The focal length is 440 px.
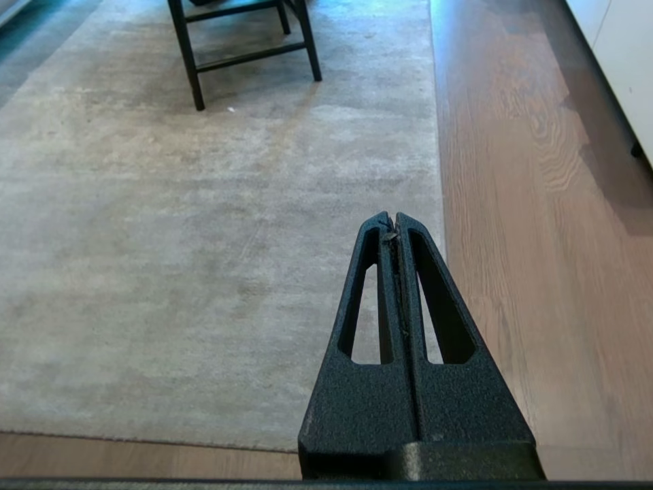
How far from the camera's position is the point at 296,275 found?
1.010m

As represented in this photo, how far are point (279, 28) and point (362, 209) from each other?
3.450ft

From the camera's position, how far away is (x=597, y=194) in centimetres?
108.7

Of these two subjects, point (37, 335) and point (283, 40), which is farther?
point (283, 40)

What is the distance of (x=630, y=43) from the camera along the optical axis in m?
1.084

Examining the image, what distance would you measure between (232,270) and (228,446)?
0.391 m

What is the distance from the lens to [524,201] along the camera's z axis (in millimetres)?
1093

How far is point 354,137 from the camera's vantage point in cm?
130.5

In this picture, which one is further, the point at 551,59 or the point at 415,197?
the point at 551,59

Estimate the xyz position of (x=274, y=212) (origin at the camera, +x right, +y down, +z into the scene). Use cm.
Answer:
(-13.2, -8.1, 114.2)

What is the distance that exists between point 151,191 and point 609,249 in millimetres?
1174

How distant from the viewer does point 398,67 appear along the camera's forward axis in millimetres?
1525

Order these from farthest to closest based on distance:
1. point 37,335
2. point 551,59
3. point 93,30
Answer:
point 93,30 > point 551,59 > point 37,335

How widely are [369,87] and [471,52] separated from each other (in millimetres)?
433

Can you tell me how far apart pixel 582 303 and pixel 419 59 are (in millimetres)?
1043

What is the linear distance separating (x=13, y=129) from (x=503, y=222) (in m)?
1.532

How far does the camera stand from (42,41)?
1.851 m

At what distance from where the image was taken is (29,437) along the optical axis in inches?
33.66

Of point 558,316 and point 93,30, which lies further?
point 93,30

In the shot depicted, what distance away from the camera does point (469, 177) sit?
3.822 ft

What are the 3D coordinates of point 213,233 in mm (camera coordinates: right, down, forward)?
(-280, -27, 1114)

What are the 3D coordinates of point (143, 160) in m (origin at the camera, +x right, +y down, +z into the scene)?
(-0.534, -0.246, 1.321)

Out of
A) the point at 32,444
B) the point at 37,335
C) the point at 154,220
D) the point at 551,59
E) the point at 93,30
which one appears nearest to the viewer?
the point at 32,444
